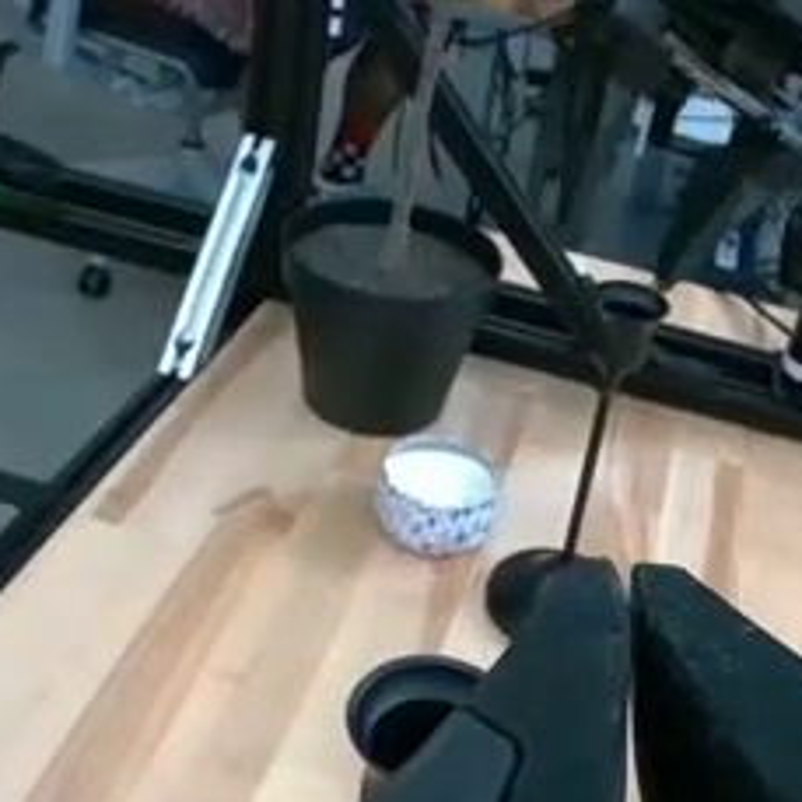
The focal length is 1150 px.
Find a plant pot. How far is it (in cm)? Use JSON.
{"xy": [386, 323], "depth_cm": 58.6}
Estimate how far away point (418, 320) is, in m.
0.587
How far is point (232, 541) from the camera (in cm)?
54.3
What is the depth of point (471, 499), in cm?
55.3
